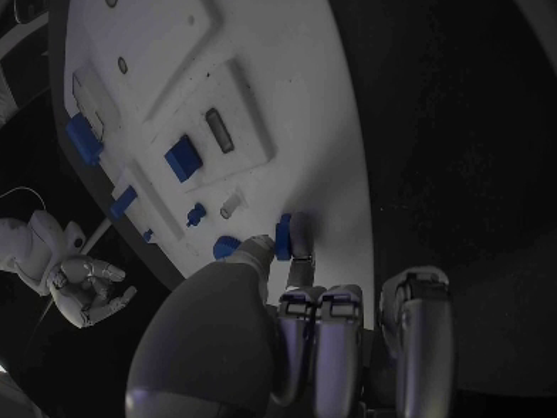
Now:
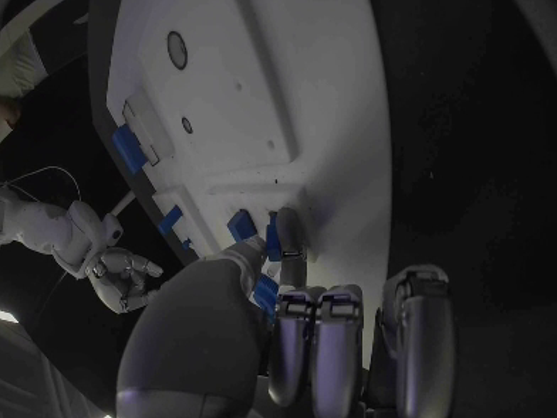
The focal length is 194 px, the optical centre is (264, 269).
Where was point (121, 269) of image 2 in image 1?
[82, 278]
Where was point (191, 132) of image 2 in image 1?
[126, 71]
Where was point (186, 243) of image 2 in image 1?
[147, 236]
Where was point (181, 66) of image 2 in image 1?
[113, 3]
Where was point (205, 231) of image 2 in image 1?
[160, 206]
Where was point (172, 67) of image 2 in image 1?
[107, 9]
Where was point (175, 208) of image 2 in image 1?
[128, 189]
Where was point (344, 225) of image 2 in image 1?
[289, 81]
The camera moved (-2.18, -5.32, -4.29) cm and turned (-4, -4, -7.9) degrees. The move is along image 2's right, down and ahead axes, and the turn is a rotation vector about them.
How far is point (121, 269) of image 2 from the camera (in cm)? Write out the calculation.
Match in image 1: (82, 278)
Lens distortion: too large to triangulate
Estimated depth ≈ 32.9 cm
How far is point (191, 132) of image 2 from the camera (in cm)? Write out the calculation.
Match in image 1: (126, 71)
Lens distortion: too large to triangulate
Estimated depth ≈ 13.6 cm
